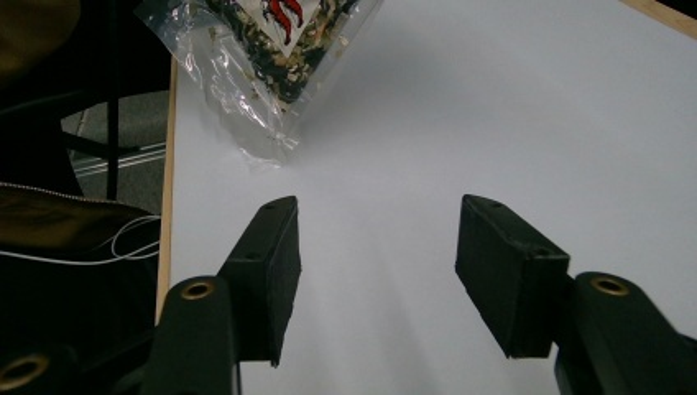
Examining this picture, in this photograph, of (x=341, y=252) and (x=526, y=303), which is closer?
(x=526, y=303)

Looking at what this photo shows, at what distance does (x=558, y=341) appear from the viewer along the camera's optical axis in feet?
0.235

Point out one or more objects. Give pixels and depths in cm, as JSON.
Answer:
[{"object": "bag", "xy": [272, 41], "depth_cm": 25.2}]

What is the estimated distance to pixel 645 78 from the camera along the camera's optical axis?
31.8 centimetres

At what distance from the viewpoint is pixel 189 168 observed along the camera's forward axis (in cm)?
28.8

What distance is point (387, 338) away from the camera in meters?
0.193

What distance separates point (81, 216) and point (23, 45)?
160 mm

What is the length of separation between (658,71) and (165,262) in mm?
443

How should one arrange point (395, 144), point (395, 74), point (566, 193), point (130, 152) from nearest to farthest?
point (566, 193) → point (395, 144) → point (395, 74) → point (130, 152)

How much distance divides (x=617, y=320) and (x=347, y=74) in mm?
327

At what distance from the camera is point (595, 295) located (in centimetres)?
6.3

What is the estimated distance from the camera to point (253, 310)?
7.3cm

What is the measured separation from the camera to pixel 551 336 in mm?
74

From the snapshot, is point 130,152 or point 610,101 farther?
point 130,152

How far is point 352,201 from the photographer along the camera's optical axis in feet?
0.829

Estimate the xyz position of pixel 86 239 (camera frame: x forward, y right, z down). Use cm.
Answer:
(32.3, -23.8, 3.8)

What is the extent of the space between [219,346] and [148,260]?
0.314 meters

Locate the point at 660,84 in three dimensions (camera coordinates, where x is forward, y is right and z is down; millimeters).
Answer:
(311, 273, -99)
